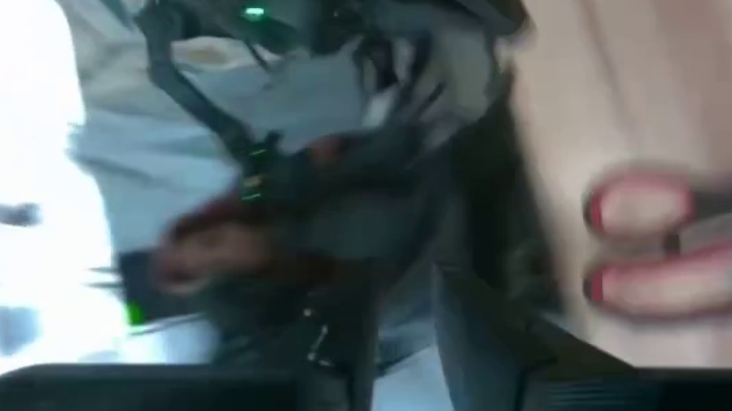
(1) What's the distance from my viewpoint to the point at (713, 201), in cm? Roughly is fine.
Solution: 33 centimeters
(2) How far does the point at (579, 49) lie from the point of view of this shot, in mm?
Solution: 415 millimeters
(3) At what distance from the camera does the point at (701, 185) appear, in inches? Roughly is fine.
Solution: 13 inches
